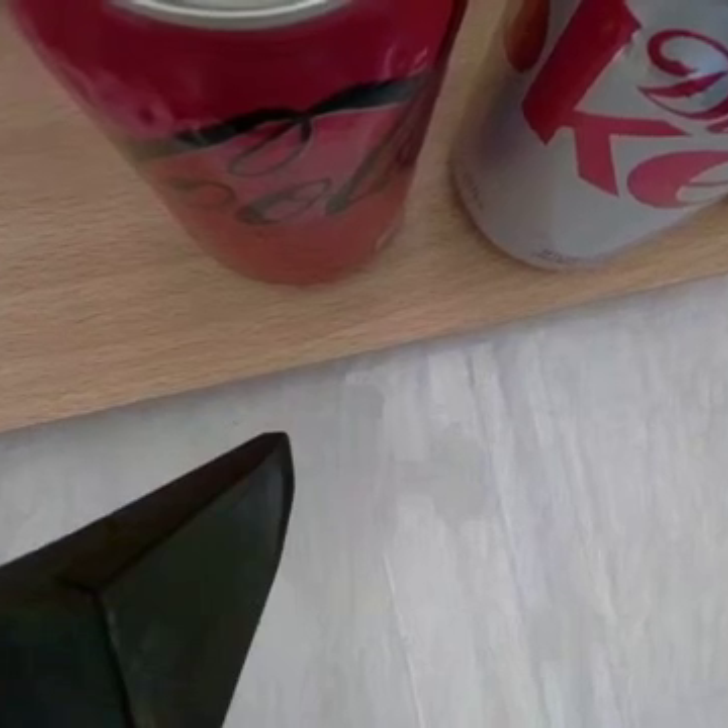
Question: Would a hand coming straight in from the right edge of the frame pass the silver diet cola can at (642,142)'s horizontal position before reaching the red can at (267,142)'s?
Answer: yes

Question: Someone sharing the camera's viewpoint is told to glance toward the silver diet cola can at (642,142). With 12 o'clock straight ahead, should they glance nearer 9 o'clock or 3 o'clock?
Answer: 3 o'clock

